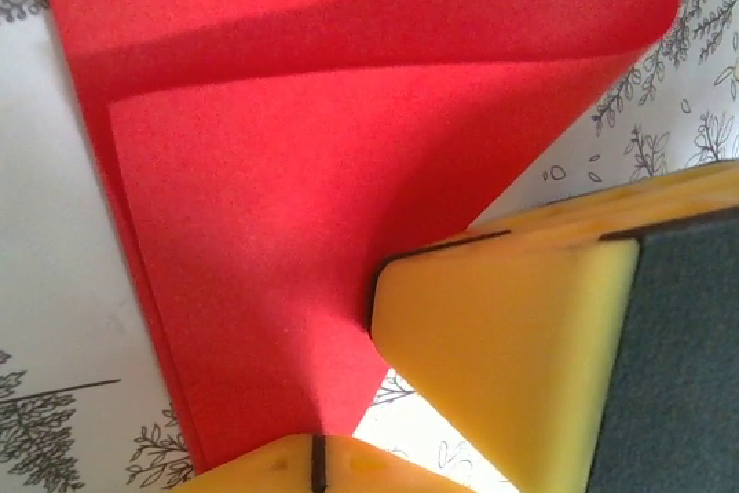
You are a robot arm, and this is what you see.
[request] How much further along its pointing direction must the tool tip go to reach the level of the red paper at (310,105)?
[reply] The remaining forward travel before the fingers are even with the red paper is 0.008 metres.
[request] What's the vertical misalignment between the gripper heading and the red paper, seen in the wrist cam?
[reply] Aligning the fingers with the red paper, as seen in the wrist camera, takes a vertical move of 0.059 metres up.
